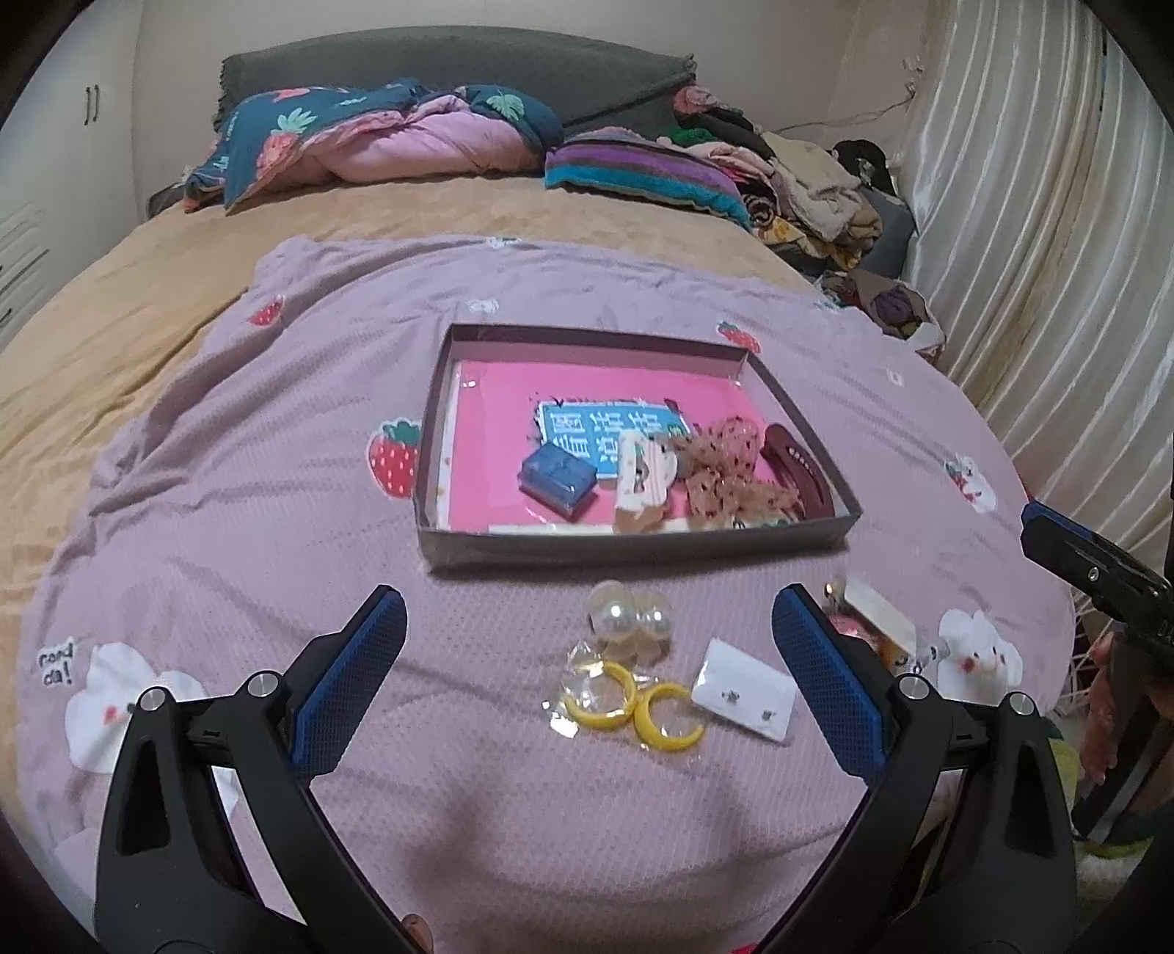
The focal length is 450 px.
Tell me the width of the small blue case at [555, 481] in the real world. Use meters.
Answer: 0.046 m
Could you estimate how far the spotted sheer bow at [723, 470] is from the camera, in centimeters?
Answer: 31.9 cm
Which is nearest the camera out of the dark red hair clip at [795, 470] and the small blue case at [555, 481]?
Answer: the small blue case
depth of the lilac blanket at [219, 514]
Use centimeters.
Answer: 23.2 cm
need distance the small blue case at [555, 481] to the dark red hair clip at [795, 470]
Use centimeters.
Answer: 19.1 cm
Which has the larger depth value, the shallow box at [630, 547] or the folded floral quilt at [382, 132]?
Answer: the folded floral quilt
